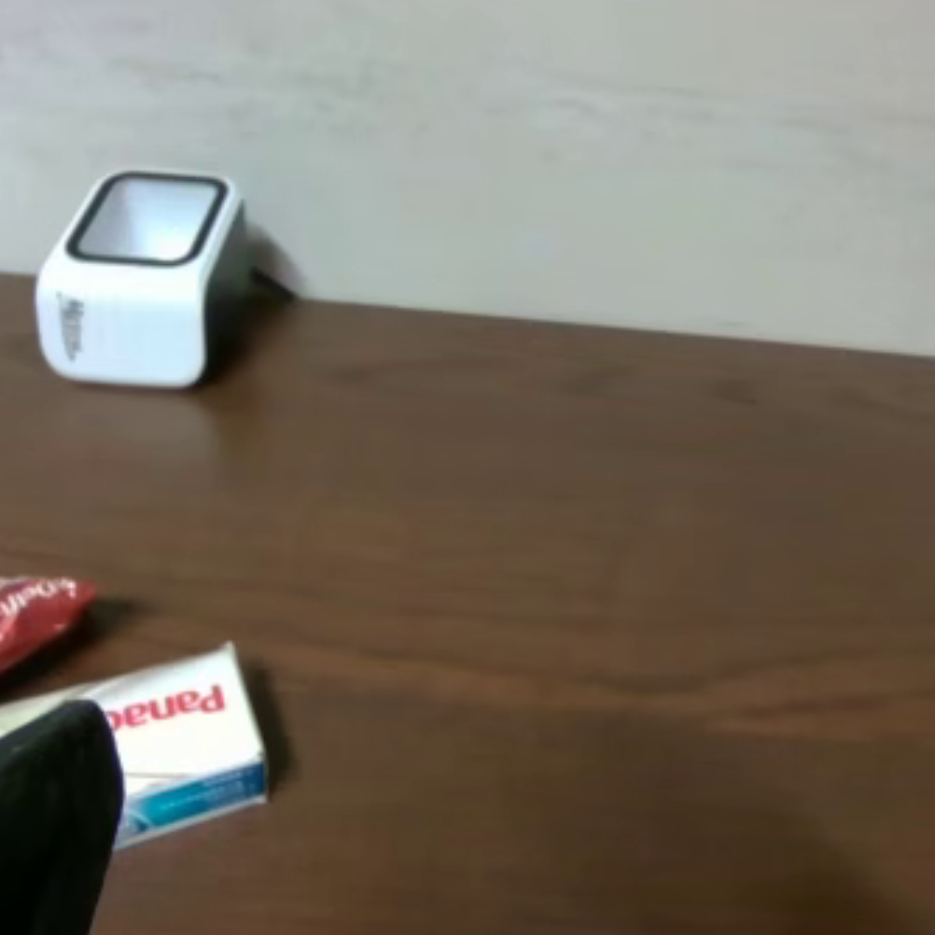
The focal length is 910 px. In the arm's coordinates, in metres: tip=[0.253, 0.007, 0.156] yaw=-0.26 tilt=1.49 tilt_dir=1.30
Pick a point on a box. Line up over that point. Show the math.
Box: at (174, 706)
Going straight down, the gripper lands: below the image
Error right in the image ≈ -0.110 m
Error up in the image ≈ 0.131 m
Image right, in the arm's axes = (cos(yaw), sin(yaw)) = (cos(-0.26), sin(-0.26)) = (0.966, -0.257)
Image up, in the arm's axes = (-sin(yaw), cos(yaw)) = (0.257, 0.966)
Move = error right * image right + error up * image up = -0.110 * (0.966, -0.257) + 0.131 * (0.257, 0.966) = (-0.073, 0.155) m
Target = tip + move = (0.253, 0.007) + (-0.073, 0.155) = (0.180, 0.162) m
Length of the move = sqrt((-0.073)^2 + 0.155^2) = 0.171 m
Lined up before moving (within 0.02 m)? 0.171 >= 0.02, so no
